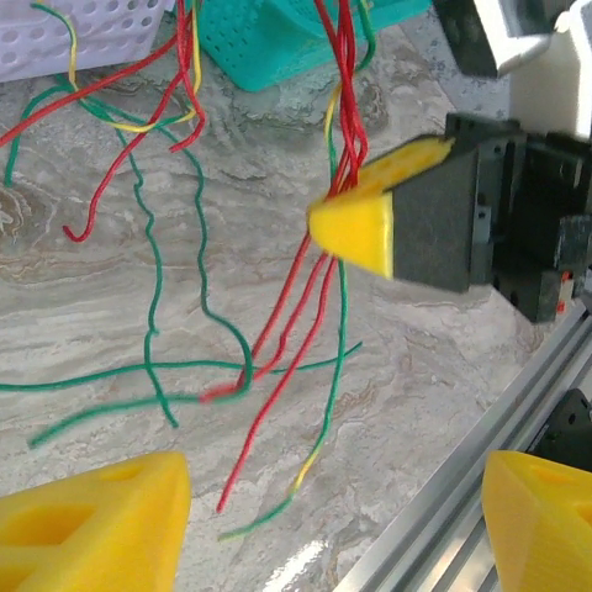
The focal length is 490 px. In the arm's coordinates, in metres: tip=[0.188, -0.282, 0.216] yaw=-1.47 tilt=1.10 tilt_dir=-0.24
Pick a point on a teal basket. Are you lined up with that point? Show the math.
Teal basket: pixel (264, 42)
Going straight down, the gripper lands at: (114, 543)
Gap right in the image ≈ 0.016 m
Gap up in the image ≈ 0.333 m
Image right, in the arm's axes = (cos(yaw), sin(yaw)) = (cos(-1.47), sin(-1.47)) = (0.101, -0.995)
Image up, in the arm's axes = (-sin(yaw), cos(yaw)) = (0.995, 0.101)
Move = gap right * image right + gap up * image up = 0.016 * (0.101, -0.995) + 0.333 * (0.995, 0.101) = (0.333, 0.018) m
New position = tip + move = (0.188, -0.282) + (0.333, 0.018) = (0.521, -0.264) m
Distance to move = sqrt(0.333^2 + 0.018^2) = 0.333 m
Lined up (within 0.02 m)? 0.333 >= 0.02, so no
